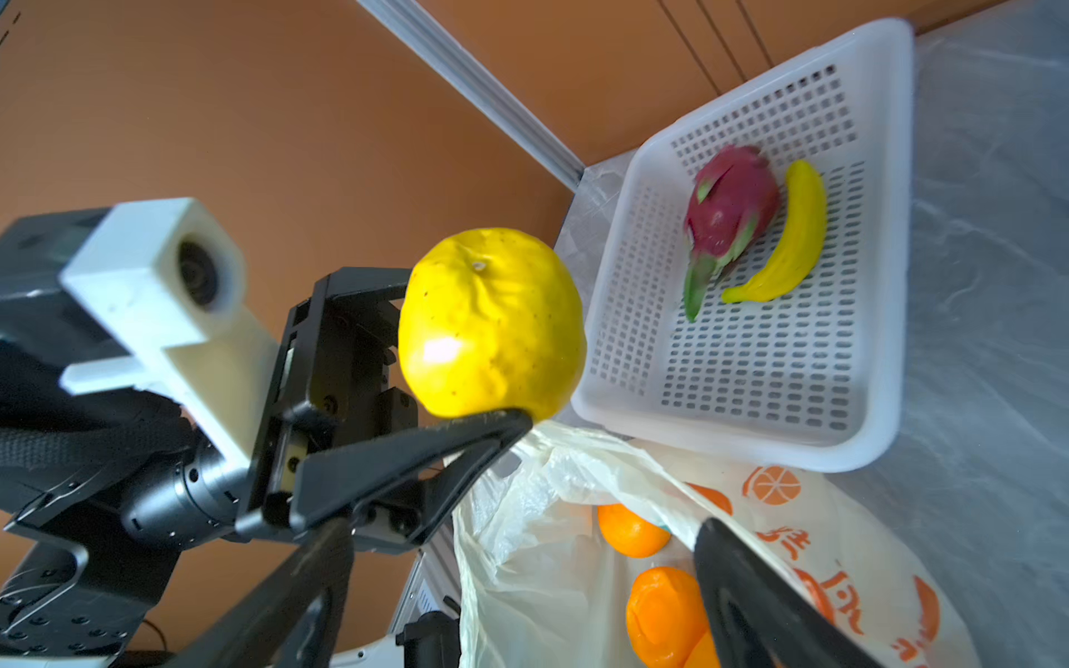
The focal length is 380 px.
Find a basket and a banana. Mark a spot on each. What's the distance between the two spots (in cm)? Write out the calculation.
Basket: at (770, 383), depth ≈ 35.3 cm
Banana: at (799, 246), depth ≈ 35.0 cm
Offset across the image ≈ 12.3 cm
Depth offset = 35.3 - 35.0 = 0.3 cm
Total distance = sqrt(offset across the image^2 + depth offset^2) = sqrt(12.3^2 + 0.3^2) = 12.3 cm
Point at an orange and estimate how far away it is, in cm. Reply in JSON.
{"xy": [636, 539], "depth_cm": 35.7}
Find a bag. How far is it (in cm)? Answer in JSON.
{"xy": [547, 580], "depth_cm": 35.9}
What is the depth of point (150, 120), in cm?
49.0
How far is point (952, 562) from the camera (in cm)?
23.8
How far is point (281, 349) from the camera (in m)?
0.173
